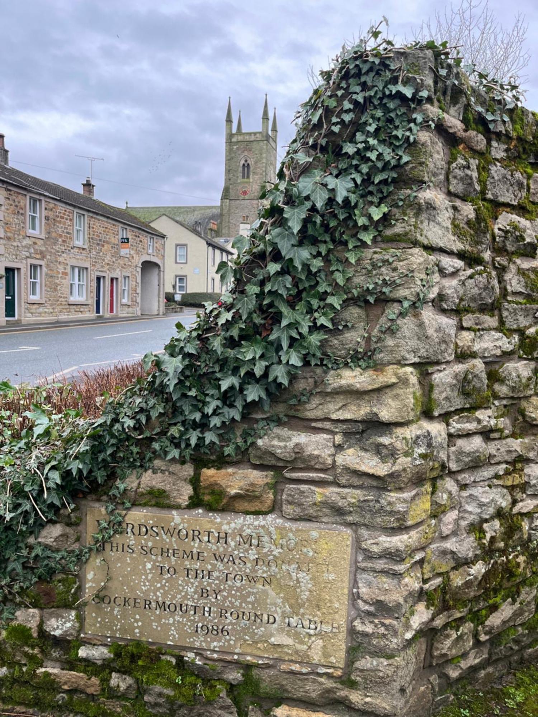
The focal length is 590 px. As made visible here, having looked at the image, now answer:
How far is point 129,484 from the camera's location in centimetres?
310

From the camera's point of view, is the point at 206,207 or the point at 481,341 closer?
the point at 481,341

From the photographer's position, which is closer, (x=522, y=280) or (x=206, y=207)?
(x=522, y=280)

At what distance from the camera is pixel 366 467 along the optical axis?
2803 mm

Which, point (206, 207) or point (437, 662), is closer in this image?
point (437, 662)

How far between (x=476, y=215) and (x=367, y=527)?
1783mm

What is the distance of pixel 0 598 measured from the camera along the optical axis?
3176 millimetres

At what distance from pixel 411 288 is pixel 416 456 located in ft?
2.64

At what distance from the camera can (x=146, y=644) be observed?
10.2 ft

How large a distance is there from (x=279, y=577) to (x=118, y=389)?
186cm

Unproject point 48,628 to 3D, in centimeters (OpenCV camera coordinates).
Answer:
(-119, 147, 318)

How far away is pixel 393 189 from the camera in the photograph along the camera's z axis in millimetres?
2877

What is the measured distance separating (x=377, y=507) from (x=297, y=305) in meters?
1.05

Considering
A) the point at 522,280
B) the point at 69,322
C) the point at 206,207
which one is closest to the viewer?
the point at 522,280

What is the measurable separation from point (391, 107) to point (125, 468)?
2272 millimetres

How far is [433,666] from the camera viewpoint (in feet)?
10.4

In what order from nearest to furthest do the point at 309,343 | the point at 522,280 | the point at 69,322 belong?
the point at 309,343 < the point at 522,280 < the point at 69,322

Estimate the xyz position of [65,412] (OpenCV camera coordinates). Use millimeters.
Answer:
(-1350, 356, 3885)

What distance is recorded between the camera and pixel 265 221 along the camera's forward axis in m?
2.98

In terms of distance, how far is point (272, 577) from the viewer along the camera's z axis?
9.79 ft

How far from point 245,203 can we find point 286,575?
68.4 m

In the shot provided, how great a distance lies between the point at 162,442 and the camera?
9.88 feet

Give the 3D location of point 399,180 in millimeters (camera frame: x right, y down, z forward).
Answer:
(644, -878, 2887)
